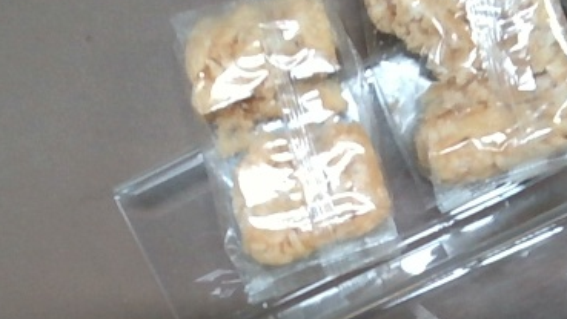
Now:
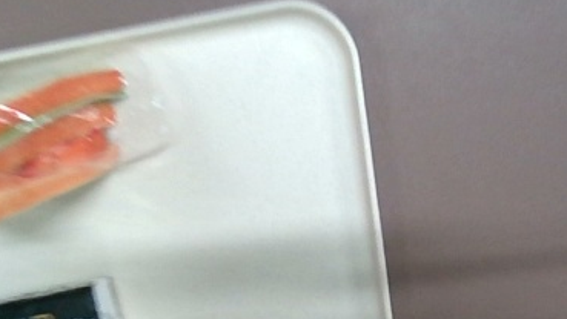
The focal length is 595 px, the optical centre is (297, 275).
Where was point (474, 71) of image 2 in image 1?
out of view
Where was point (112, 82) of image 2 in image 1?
out of view
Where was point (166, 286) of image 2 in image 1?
out of view
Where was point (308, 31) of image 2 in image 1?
out of view
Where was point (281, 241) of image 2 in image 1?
out of view
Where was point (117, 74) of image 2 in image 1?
out of view
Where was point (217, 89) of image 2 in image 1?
out of view
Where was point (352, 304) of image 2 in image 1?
out of view
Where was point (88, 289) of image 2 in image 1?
out of view
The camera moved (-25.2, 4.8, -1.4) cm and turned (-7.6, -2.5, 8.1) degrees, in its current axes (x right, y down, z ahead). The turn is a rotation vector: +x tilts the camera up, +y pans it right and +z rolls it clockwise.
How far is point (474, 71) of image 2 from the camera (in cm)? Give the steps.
Match in image 1: out of view, so can't triangulate
Depth by eye ~ 29.8 cm
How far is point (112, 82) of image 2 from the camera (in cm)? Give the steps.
Match in image 1: out of view, so can't triangulate
Depth by eye ~ 30.0 cm
